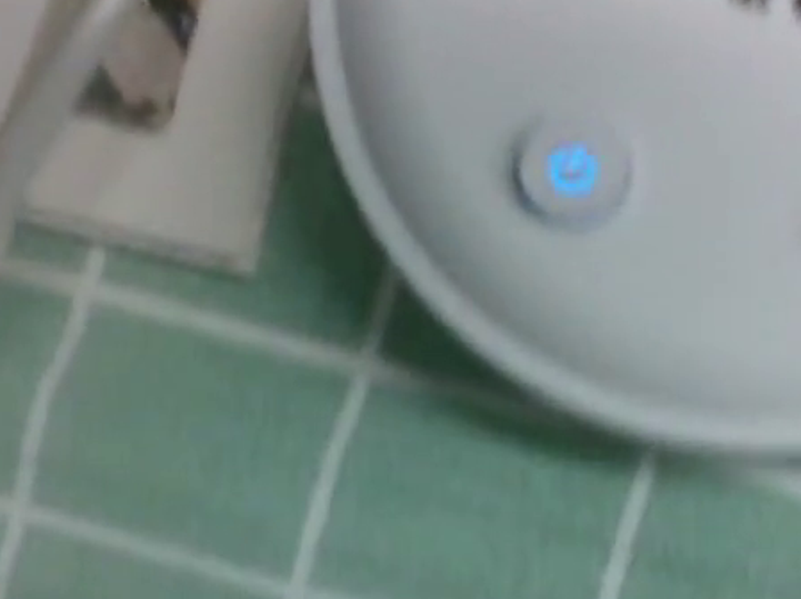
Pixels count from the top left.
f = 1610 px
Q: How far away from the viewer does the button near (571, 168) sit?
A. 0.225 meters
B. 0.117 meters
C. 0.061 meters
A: A. 0.225 meters
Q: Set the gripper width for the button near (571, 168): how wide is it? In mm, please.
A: 16 millimeters
